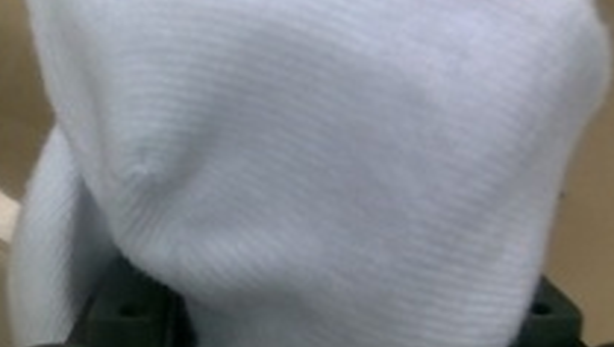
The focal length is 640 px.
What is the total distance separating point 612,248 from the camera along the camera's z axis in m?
0.091

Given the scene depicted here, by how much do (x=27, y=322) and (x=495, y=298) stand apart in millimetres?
57

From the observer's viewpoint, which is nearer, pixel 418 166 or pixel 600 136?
pixel 418 166

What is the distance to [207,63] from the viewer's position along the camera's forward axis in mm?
62

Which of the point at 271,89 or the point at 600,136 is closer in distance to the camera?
the point at 271,89

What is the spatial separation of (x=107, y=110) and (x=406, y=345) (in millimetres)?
40

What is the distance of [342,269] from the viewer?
0.065 meters

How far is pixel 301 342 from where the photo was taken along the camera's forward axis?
0.068 metres

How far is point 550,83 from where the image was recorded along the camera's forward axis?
0.064 meters

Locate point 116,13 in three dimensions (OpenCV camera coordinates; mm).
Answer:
(-19, -16, 63)

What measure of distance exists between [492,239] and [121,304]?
4.1 cm

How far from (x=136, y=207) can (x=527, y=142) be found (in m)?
0.040

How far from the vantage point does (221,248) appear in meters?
0.066

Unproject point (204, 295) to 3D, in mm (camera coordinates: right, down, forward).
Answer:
(-11, 13, 68)

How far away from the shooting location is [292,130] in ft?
0.207

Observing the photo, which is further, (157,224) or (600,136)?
(600,136)

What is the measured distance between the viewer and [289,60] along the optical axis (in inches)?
2.40

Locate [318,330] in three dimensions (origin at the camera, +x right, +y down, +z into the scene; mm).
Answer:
(1, 17, 67)

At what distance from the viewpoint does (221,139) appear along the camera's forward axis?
64 millimetres

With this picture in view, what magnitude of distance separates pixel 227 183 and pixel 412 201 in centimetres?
1.9

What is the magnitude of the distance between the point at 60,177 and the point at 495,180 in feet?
0.168
